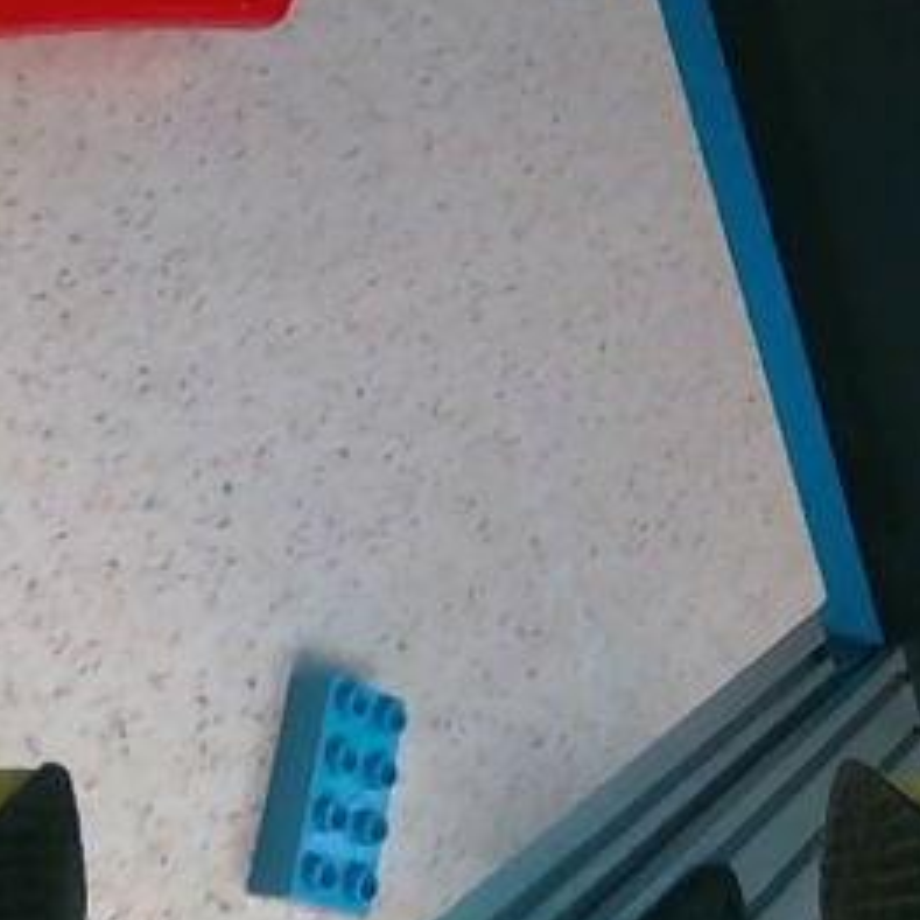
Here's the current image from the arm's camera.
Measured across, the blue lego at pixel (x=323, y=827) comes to 3.5 centimetres.
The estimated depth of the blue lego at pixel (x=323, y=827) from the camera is 38.1 centimetres.
